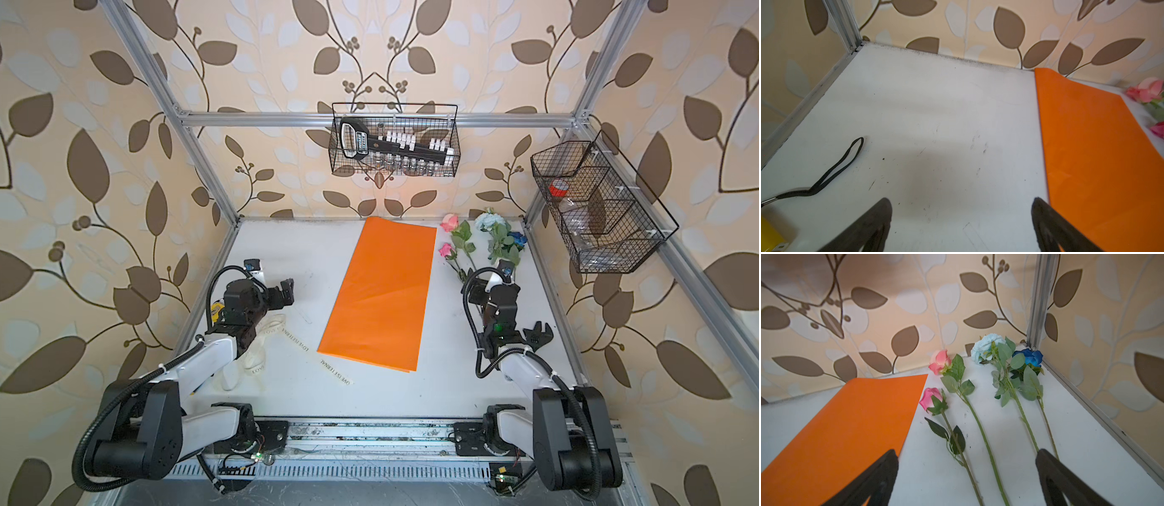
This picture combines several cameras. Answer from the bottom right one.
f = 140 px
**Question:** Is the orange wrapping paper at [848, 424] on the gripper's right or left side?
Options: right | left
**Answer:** left

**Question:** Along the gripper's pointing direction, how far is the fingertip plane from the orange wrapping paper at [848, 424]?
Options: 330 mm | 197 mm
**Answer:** 197 mm

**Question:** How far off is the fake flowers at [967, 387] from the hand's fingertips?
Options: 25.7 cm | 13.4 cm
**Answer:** 25.7 cm

